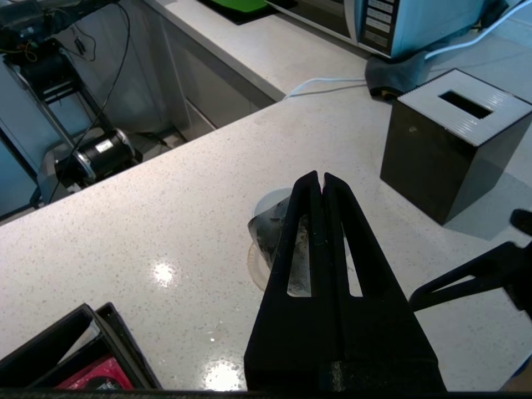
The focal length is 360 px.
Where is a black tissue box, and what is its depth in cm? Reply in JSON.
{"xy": [455, 141], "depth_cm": 43.3}
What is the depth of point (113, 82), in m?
1.513
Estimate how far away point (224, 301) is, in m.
0.465
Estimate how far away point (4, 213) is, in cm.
157.4
